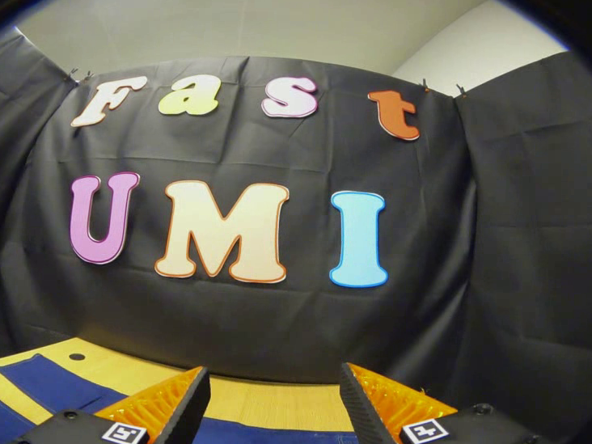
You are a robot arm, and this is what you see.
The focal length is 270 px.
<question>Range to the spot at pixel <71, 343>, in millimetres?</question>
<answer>about 521 mm</answer>
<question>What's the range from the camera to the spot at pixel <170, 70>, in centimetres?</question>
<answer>about 74.6 cm</answer>
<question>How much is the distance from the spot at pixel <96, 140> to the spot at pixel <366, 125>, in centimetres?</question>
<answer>about 89.7 cm</answer>
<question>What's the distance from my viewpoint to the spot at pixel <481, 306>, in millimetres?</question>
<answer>about 660 mm</answer>
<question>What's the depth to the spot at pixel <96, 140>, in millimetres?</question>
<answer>about 639 mm</answer>
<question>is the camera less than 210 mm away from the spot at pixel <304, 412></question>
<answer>no</answer>
